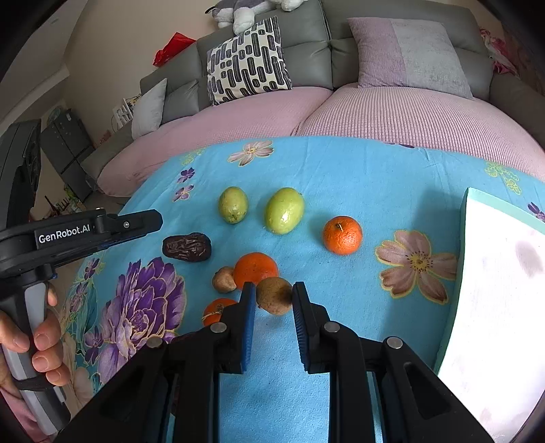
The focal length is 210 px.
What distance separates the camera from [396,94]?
15.04 inches

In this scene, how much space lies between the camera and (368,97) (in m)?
0.406

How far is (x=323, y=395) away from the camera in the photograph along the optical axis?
0.355 feet

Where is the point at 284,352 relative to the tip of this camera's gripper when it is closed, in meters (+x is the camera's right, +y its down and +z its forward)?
(0.009, 0.051, 0.008)

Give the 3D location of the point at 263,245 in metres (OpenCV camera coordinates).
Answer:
(-0.009, 0.011, 0.217)

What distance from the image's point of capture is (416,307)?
0.411 feet

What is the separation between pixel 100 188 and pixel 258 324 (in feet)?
5.691

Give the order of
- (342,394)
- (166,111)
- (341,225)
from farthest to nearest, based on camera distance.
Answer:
(166,111)
(341,225)
(342,394)

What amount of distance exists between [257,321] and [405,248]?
14.5 centimetres

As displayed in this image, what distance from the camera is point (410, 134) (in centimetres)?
27.9

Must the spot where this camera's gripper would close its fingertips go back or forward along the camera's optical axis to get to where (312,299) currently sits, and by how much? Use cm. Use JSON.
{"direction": "forward", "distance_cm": 3.2}

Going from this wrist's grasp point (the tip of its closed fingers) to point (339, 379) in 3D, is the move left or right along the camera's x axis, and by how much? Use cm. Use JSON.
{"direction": "right", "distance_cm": 2.0}

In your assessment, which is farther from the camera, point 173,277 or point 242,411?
point 173,277

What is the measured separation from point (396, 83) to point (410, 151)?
0.425 meters

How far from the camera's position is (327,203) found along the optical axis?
223 mm

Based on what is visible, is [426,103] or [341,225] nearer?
[341,225]

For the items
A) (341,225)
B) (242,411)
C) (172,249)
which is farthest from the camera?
(172,249)

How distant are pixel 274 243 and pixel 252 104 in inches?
23.71

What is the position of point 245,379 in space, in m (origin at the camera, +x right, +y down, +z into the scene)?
(-0.020, 0.110, 0.130)

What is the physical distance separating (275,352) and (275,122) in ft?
1.611

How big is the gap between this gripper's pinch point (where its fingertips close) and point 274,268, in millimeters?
43

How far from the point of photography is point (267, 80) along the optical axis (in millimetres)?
638

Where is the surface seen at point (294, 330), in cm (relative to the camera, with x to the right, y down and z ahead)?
(1.7, 7.3, 14.7)

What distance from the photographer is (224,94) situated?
71.8 centimetres

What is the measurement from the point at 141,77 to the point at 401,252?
7.286ft

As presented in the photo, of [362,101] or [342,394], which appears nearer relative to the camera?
[342,394]

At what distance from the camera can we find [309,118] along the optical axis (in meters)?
0.450
